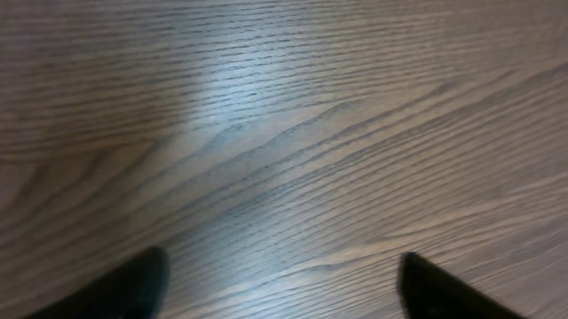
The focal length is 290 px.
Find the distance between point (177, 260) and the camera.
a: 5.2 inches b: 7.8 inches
b

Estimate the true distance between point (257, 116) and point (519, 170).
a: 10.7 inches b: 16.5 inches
a

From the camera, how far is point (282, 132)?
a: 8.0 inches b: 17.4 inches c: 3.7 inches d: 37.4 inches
a

